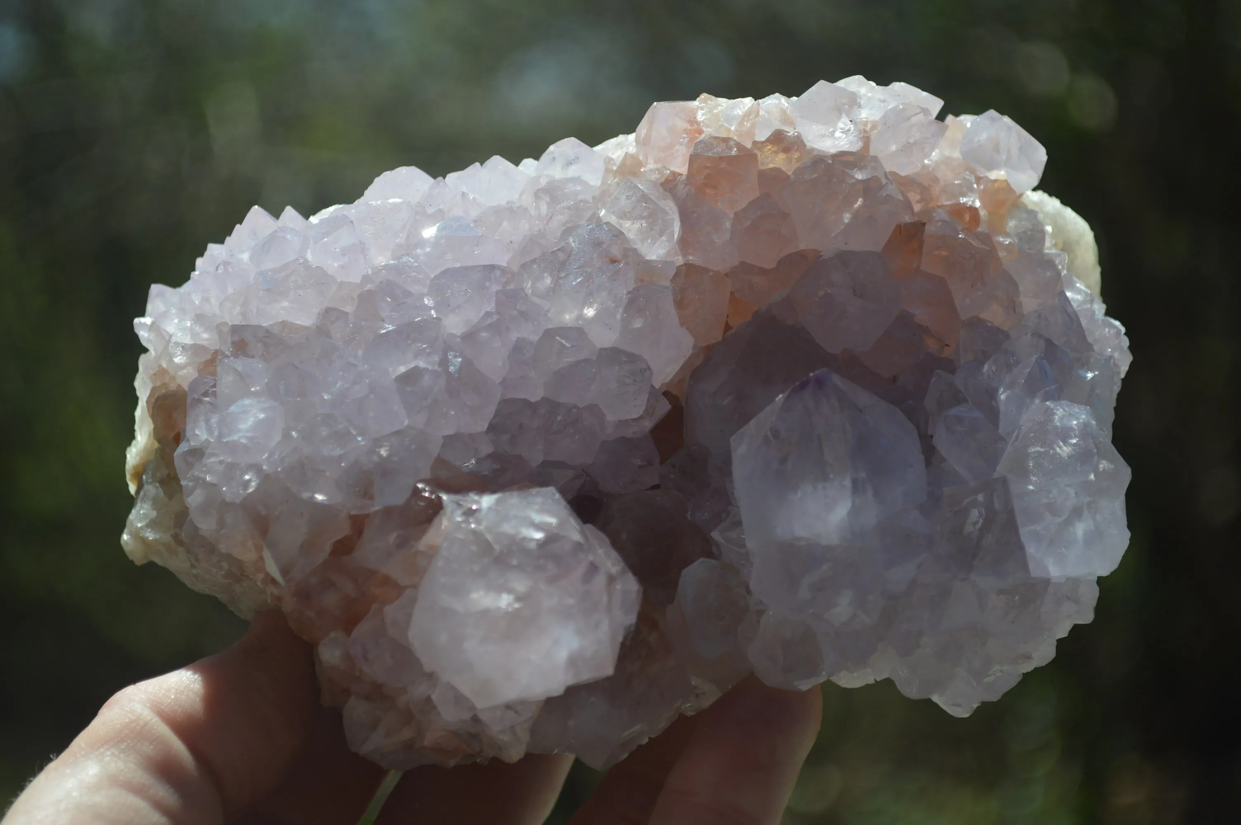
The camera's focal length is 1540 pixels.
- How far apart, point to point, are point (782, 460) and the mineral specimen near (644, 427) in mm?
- 23 millimetres
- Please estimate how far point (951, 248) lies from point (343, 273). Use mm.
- 83 millimetres
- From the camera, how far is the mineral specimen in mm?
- 201 millimetres
